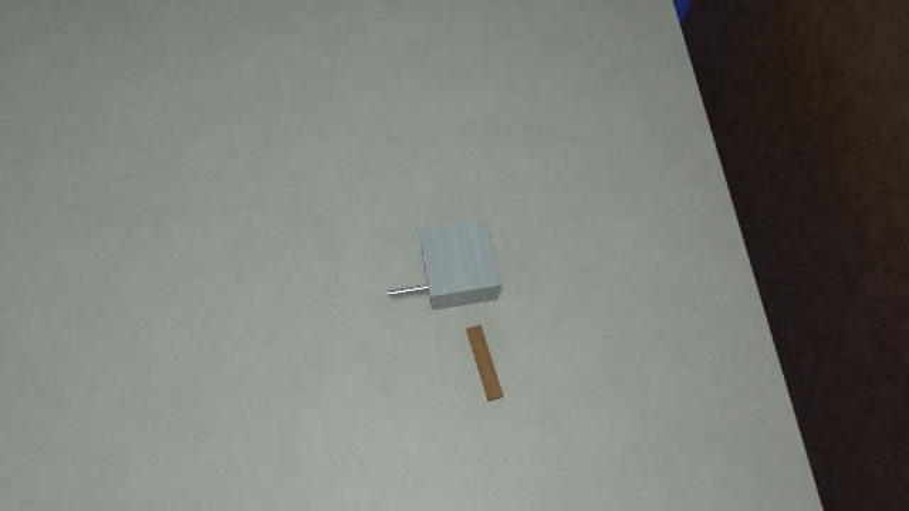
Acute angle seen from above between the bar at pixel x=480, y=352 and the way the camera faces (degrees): 16
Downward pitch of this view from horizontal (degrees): 65
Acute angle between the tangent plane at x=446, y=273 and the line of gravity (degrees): 90
